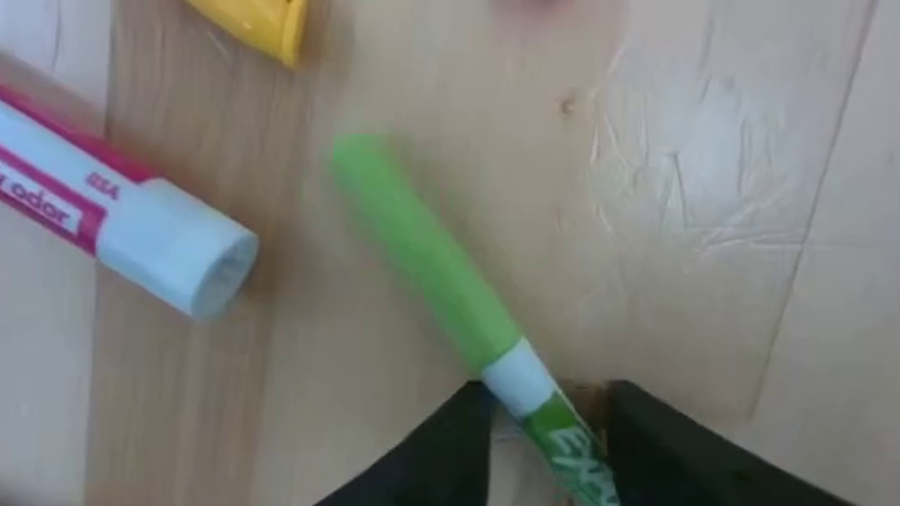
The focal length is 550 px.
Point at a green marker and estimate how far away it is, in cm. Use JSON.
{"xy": [424, 252], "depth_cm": 8.9}
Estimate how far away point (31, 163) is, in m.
0.080
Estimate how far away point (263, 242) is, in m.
0.095
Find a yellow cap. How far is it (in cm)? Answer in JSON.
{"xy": [257, 27], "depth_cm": 8.2}
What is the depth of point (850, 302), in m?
0.096
